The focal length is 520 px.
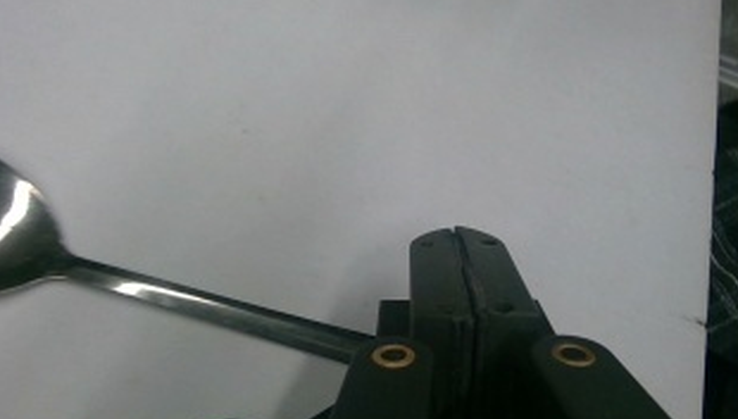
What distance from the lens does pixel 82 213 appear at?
0.127 meters

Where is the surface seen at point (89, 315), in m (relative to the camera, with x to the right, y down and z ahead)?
(-0.060, 0.023, 0.115)

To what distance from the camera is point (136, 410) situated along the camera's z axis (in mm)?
106

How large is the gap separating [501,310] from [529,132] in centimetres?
8.8

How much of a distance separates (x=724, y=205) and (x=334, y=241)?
0.691 ft

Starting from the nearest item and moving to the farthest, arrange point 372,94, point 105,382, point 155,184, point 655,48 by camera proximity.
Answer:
point 105,382, point 155,184, point 372,94, point 655,48

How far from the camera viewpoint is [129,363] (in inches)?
4.35

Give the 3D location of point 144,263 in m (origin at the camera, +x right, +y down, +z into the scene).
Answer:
(-0.052, 0.012, 0.122)

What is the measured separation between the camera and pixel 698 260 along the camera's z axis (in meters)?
0.134

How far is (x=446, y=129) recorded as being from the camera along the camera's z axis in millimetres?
149

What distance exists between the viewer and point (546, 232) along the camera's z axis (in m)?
0.135

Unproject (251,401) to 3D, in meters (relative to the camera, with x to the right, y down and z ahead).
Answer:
(-0.025, 0.040, 0.108)

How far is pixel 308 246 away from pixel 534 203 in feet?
0.204

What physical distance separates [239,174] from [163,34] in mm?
54

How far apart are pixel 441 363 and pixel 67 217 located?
9.8 centimetres

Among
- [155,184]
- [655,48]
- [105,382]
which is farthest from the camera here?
[655,48]

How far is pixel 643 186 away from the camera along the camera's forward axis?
14.5 centimetres

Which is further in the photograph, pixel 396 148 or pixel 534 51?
pixel 534 51

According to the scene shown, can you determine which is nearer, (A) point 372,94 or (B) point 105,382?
(B) point 105,382

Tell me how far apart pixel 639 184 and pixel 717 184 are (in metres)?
0.133

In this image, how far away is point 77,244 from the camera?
12.3cm

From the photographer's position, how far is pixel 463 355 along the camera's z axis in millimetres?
75
